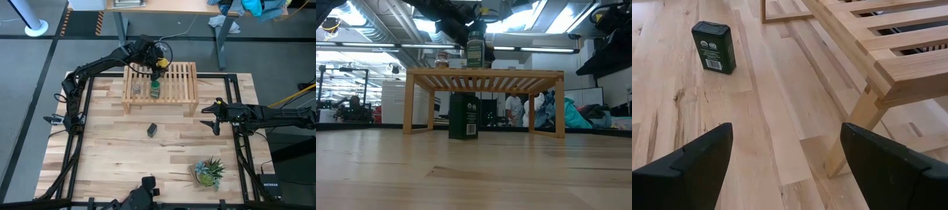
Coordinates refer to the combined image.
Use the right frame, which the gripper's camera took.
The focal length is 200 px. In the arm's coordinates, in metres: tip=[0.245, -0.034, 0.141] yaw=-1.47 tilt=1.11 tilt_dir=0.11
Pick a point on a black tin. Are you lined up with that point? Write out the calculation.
Black tin: pixel (714, 46)
Where the gripper would land if it went straight down: (781, 208)
Error right in the picture: about -0.103 m
Error up in the picture: about 0.224 m
Picture right, in the arm's axes = (cos(yaw), sin(yaw)) = (cos(-1.47), sin(-1.47)) = (0.101, -0.995)
Picture up, in the arm's axes = (-sin(yaw), cos(yaw)) = (0.995, 0.101)
Move = error right * picture right + error up * picture up = -0.103 * (0.101, -0.995) + 0.224 * (0.995, 0.101) = (0.212, 0.125) m
Goal = tip + move = (0.245, -0.034) + (0.212, 0.125) = (0.457, 0.091) m
Distance to move = sqrt(0.212^2 + 0.125^2) = 0.246 m
Lined up (within 0.02 m)? 0.246 >= 0.02, so no
